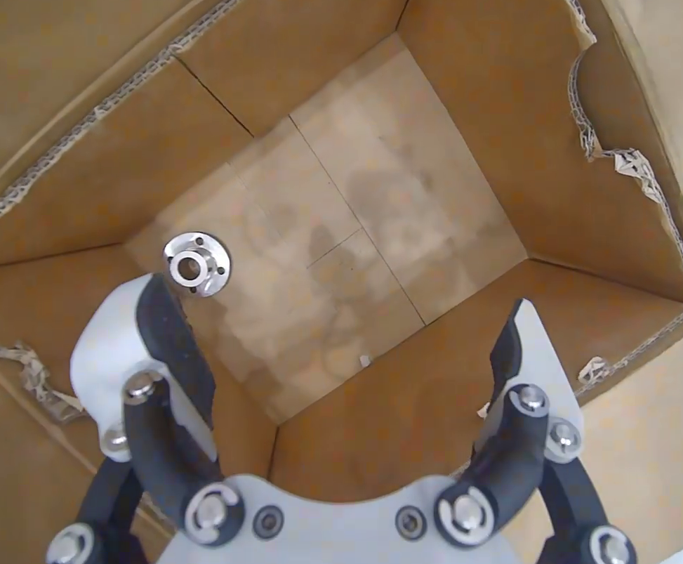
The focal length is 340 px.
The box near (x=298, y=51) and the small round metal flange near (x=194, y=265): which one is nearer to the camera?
the box
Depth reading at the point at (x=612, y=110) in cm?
14.7cm
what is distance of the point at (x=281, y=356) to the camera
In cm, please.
31.7cm
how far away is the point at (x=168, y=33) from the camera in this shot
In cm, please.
12.4cm
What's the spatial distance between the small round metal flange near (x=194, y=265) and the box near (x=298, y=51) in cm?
18.7cm
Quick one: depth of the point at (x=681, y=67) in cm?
12.6cm
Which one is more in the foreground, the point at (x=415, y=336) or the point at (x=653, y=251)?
the point at (x=653, y=251)
